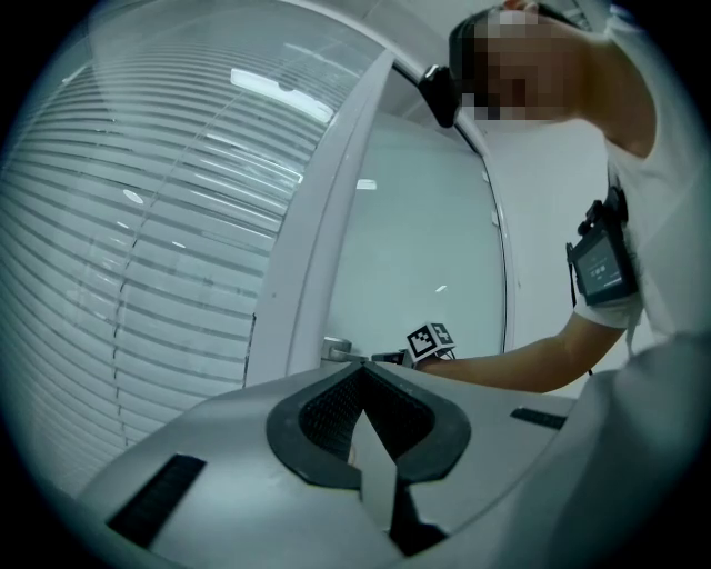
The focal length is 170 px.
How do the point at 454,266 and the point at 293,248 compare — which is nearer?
the point at 293,248

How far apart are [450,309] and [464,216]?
44.1cm

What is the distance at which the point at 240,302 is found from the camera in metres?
0.153

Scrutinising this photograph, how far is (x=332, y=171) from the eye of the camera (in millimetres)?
201

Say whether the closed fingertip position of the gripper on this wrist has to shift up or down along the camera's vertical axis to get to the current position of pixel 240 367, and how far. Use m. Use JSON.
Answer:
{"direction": "down", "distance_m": 0.037}

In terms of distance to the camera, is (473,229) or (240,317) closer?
(240,317)

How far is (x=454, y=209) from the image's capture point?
64.3 centimetres

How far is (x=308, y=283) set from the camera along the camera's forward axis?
0.174 m

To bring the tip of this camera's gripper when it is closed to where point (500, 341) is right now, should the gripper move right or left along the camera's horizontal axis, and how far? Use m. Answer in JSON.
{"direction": "right", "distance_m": 0.689}

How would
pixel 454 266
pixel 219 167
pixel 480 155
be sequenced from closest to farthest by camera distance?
pixel 219 167, pixel 454 266, pixel 480 155

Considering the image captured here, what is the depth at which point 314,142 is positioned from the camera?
0.670ft

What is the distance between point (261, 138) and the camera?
16.5cm

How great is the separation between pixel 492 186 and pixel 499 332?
36.33 inches

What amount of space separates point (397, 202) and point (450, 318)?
0.453 m

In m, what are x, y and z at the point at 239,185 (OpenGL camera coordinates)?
(-0.138, 0.113, -0.153)

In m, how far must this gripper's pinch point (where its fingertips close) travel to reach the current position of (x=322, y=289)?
0.104

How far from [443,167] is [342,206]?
786 millimetres

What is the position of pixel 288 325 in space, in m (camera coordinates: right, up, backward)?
(-0.072, -0.042, -0.159)

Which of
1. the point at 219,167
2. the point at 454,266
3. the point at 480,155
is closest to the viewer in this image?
the point at 219,167

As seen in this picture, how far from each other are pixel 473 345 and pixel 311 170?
762 millimetres

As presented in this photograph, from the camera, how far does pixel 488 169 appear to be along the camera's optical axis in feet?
2.887

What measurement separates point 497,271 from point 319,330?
910mm

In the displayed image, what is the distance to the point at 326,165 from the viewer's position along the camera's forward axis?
196 mm

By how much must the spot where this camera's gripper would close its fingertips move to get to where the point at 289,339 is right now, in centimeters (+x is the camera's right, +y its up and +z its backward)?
(-7.9, -0.4, -4.9)

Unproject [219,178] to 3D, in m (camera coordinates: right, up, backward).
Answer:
(-0.160, 0.120, -0.140)

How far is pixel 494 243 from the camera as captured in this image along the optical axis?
2.395 ft
